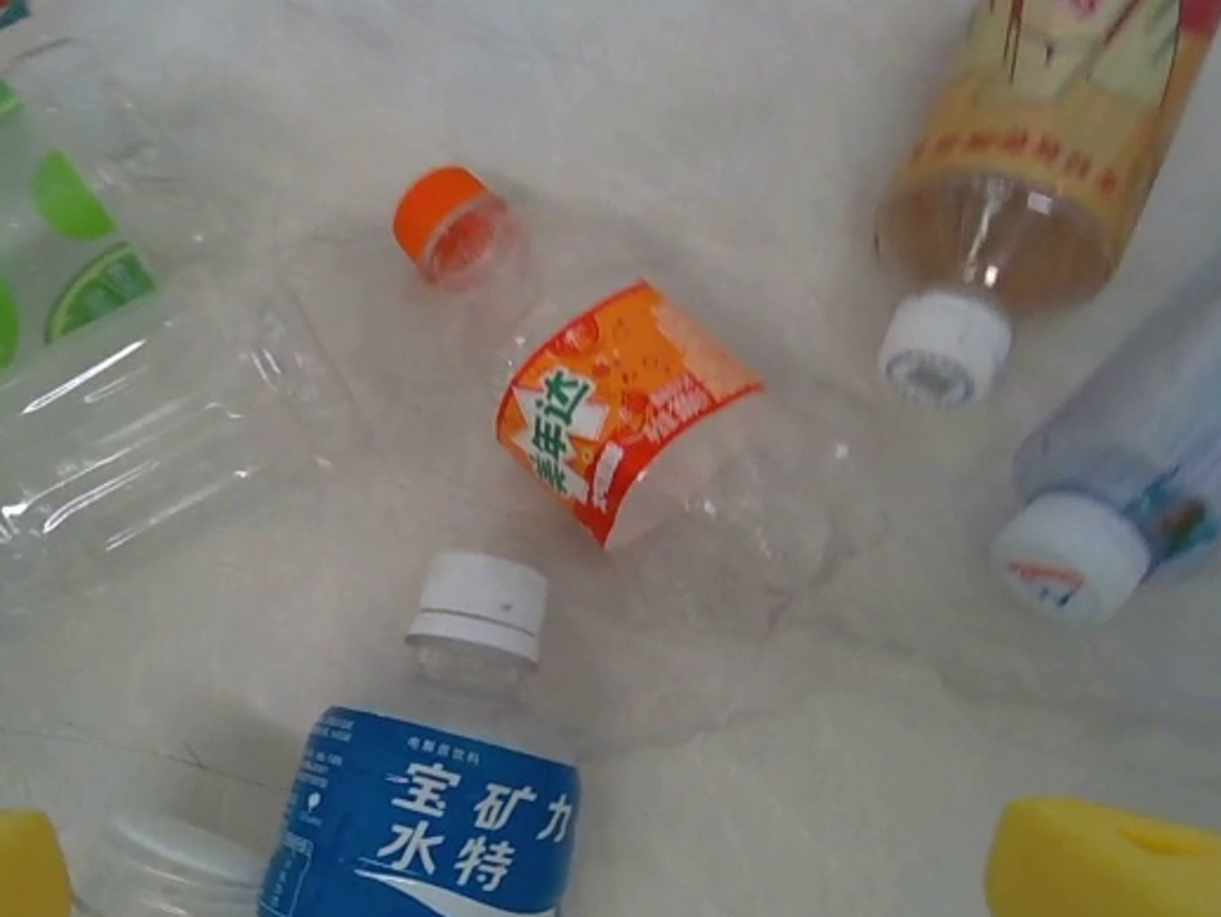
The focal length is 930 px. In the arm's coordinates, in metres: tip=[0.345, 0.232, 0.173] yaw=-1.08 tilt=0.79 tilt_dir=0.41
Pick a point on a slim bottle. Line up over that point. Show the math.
Slim bottle: pixel (1014, 206)
Going straight down, the gripper lands at: (483, 836)
Gap right in the picture ≈ 0.137 m
Gap up in the picture ≈ 0.152 m
Picture right, in the arm's axes = (cos(yaw), sin(yaw)) = (cos(-1.08), sin(-1.08)) = (0.471, -0.882)
Picture up, in the arm's axes = (-sin(yaw), cos(yaw)) = (0.882, 0.471)
Move = gap right × picture right + gap up × picture up = 0.137 × (0.471, -0.882) + 0.152 × (0.882, 0.471) = (0.199, -0.049) m
New position = tip + move = (0.345, 0.232) + (0.199, -0.049) = (0.544, 0.183) m
Distance to move = √(0.199² + (-0.049)²) = 0.205 m
Lined up before the move (within 0.02 m)? 0.205 ≥ 0.02, so no
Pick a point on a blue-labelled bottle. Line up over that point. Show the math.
Blue-labelled bottle: pixel (1144, 482)
Going straight down, the gripper lands at: (483, 836)
Gap right in the picture ≈ 0.165 m
Gap up in the picture ≈ 0.081 m
Picture right, in the arm's axes = (cos(yaw), sin(yaw)) = (cos(-1.08), sin(-1.08)) = (0.471, -0.882)
Picture up, in the arm's axes = (-sin(yaw), cos(yaw)) = (0.882, 0.471)
Move = gap right × picture right + gap up × picture up = 0.165 × (0.471, -0.882) + 0.081 × (0.882, 0.471) = (0.149, -0.107) m
New position = tip + move = (0.345, 0.232) + (0.149, -0.107) = (0.494, 0.125) m
Distance to move = √(0.149² + (-0.107)²) = 0.183 m
Lined up before the move (within 0.02 m)? 0.183 ≥ 0.02, so no
